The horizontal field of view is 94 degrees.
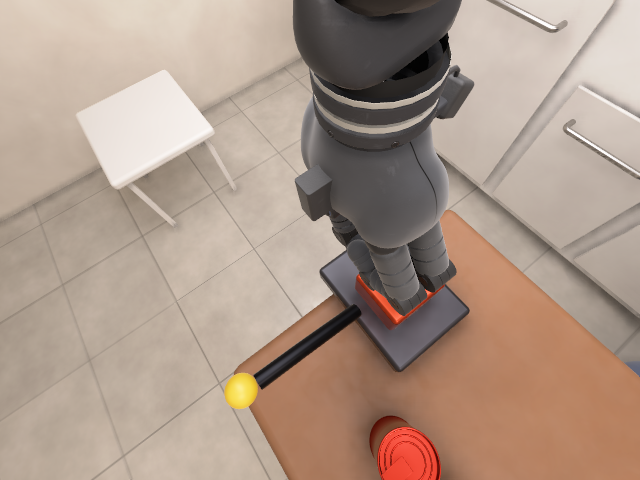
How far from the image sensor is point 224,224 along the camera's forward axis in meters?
1.377

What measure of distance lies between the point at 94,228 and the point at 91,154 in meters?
0.390

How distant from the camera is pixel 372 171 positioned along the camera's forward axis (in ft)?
0.488

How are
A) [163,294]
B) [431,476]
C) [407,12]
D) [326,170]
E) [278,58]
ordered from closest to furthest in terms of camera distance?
[407,12] < [326,170] < [431,476] < [163,294] < [278,58]

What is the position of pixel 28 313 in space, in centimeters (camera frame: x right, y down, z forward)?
(-122.9, 31.0, 126.4)

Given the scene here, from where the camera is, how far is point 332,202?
181 mm

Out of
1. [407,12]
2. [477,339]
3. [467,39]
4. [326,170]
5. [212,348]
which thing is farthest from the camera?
[212,348]

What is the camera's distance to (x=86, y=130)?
112.6 cm

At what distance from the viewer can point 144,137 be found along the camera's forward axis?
1.090 meters

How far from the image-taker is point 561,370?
0.357 metres

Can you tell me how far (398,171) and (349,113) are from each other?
1.61 inches

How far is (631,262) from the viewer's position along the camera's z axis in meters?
0.931

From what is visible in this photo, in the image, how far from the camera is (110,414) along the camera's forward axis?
108.1 cm

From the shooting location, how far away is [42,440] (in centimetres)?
106.2

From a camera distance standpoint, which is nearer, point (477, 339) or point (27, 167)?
point (477, 339)

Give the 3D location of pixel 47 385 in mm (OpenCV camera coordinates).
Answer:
(-1034, 552, 1138)

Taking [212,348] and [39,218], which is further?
[39,218]

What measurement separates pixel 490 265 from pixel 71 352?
1.496m

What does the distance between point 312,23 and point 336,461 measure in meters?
0.398

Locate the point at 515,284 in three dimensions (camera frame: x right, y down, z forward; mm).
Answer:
(262, 60, 402)

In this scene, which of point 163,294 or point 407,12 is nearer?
point 407,12

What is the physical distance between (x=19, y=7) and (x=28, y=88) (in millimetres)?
282

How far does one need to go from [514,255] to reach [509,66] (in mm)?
703
